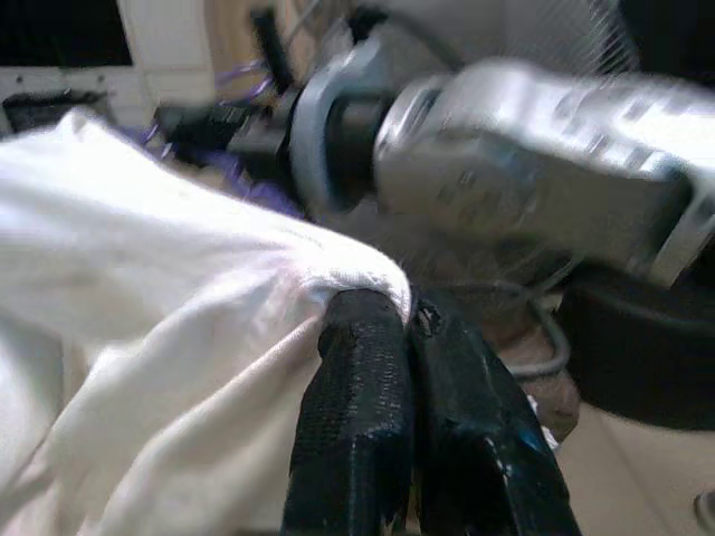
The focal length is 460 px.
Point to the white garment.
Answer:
(146, 300)

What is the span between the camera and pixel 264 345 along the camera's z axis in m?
0.104

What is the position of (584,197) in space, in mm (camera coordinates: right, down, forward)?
(79, -26, 158)

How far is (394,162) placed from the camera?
0.171 metres

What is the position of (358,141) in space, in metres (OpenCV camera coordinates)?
(-0.001, -0.052, 0.181)

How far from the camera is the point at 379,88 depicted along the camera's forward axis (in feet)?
0.654

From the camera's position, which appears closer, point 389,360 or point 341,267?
point 389,360

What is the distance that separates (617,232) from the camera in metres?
0.156

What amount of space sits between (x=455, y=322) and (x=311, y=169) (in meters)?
0.122

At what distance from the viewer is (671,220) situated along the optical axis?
0.484 feet

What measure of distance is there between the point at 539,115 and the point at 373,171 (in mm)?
64

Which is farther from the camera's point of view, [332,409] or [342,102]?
[342,102]

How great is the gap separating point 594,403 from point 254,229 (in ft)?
3.042

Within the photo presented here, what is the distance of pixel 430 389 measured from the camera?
66 mm

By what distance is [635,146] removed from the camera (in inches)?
5.75

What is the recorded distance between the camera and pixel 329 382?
0.067m

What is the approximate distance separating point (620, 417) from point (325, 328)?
0.975m

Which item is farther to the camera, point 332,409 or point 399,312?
point 399,312
